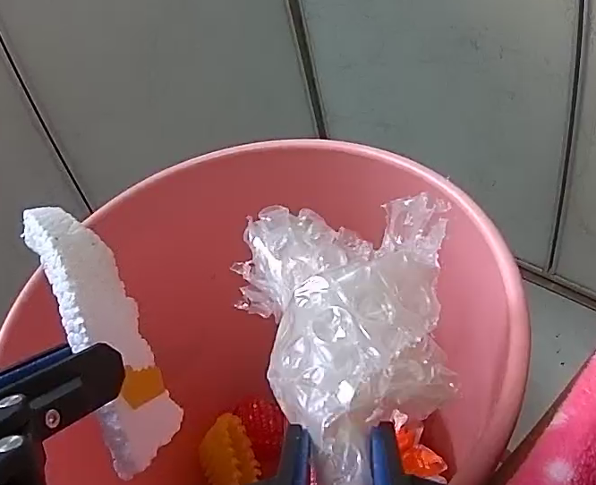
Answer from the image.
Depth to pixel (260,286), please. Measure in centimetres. 16.3 centimetres.
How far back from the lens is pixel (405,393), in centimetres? 12.3 centimetres.
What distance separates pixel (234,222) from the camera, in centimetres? 29.6 centimetres.
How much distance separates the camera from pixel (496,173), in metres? 0.657 metres.
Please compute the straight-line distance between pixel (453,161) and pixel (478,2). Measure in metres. 0.232 metres.
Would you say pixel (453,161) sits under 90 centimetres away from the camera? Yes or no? Yes.
